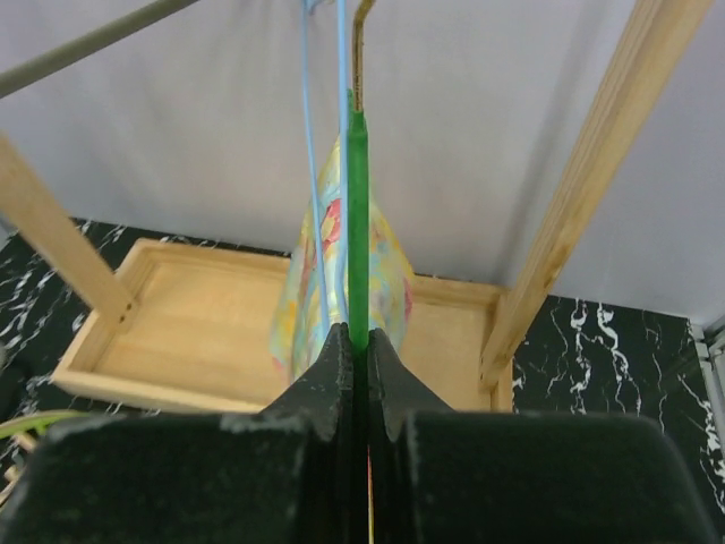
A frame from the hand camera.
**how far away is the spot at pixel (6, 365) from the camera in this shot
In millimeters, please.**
620 mm

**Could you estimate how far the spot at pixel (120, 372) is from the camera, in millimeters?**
606 mm

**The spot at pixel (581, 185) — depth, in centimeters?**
28.4 cm

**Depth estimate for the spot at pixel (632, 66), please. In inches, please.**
8.9 in

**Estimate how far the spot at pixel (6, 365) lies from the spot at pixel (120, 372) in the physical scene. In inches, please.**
6.8 in

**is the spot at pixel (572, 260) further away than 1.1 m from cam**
no

